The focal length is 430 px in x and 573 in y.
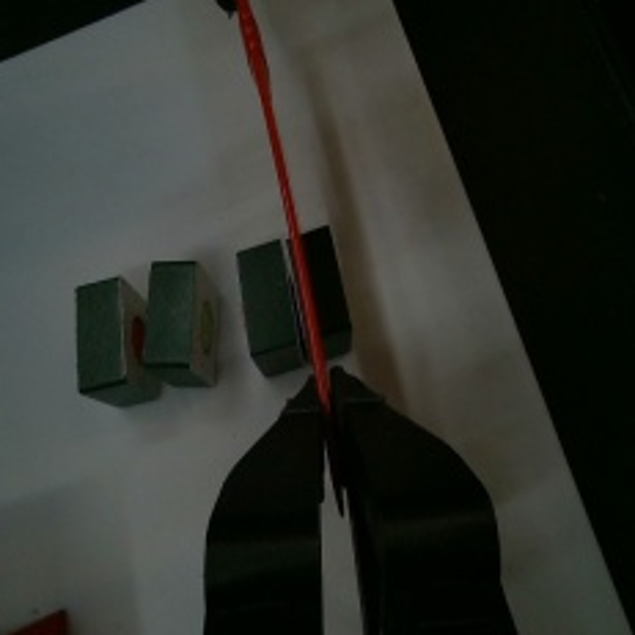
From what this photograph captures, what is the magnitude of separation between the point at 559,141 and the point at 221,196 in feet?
0.572

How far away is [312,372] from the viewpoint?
19.4 cm

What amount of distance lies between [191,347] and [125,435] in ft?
0.185

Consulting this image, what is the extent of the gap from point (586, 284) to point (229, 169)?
7.09 inches

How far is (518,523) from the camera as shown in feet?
0.568

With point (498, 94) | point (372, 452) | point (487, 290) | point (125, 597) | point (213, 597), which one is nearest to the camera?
point (213, 597)

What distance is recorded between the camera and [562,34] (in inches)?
9.08

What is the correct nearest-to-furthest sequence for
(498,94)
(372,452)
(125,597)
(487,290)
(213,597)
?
(213,597) < (372,452) < (125,597) < (487,290) < (498,94)

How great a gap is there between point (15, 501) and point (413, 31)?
269mm

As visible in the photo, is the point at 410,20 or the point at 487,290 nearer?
the point at 487,290

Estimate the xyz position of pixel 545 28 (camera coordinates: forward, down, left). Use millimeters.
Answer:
(232, -119, -125)

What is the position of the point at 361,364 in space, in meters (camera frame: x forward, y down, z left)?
(0.195, 0.016, -0.020)

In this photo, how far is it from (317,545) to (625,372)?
0.584 feet

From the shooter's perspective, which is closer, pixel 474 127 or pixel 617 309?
pixel 617 309

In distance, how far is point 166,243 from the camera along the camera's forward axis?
215 millimetres

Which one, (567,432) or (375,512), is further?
(567,432)

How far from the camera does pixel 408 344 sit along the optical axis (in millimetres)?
195

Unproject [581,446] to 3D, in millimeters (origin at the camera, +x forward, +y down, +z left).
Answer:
(179, 42, -113)

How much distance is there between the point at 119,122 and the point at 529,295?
0.732 feet

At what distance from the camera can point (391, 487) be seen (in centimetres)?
7.9

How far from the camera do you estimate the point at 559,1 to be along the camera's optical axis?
0.774 ft

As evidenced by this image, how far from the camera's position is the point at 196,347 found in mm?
174

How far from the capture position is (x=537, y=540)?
0.171m
